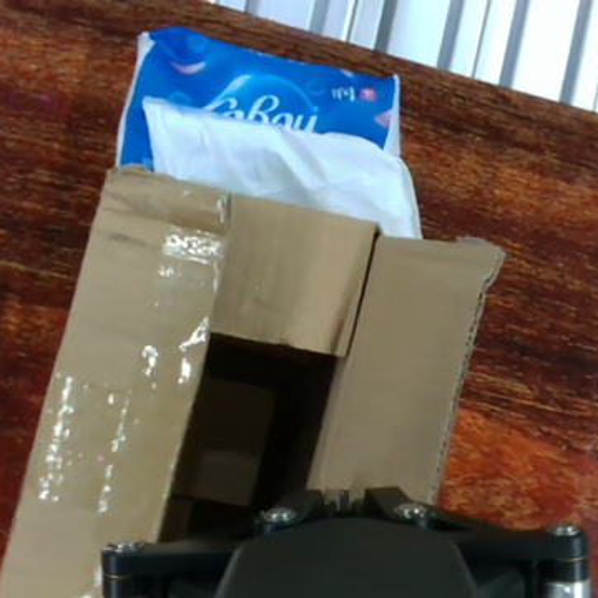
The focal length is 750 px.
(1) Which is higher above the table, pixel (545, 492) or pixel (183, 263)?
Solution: pixel (183, 263)
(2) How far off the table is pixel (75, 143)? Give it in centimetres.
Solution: 0.0 centimetres
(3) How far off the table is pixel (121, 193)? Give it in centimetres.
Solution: 15.0 centimetres
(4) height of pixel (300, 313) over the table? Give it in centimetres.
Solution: 15.1 centimetres
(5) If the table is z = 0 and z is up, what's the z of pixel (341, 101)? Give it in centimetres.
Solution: 5.0 centimetres
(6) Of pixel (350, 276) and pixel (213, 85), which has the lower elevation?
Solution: pixel (213, 85)
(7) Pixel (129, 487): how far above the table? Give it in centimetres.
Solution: 16.0 centimetres
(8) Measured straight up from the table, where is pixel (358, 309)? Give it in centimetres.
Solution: 15.5 centimetres
